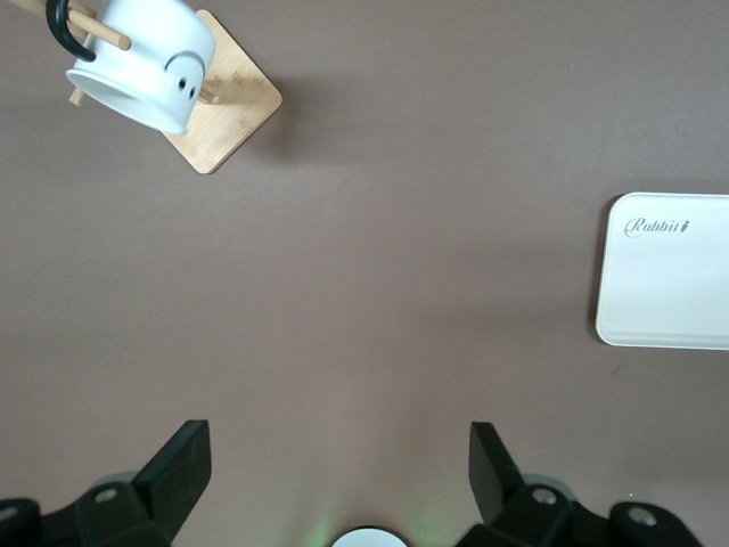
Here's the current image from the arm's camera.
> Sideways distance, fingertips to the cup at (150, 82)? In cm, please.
15.6 centimeters to the left
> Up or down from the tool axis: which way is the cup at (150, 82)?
up
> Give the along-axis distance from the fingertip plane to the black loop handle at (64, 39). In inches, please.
around 6.6 inches
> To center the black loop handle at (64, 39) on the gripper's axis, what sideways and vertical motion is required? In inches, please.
8.1 inches to the left and 8.6 inches up
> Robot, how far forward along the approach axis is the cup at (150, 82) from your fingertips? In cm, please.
around 18.8 centimeters
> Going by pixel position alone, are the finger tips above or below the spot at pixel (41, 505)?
above
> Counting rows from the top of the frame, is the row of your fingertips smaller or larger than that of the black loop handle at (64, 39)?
larger
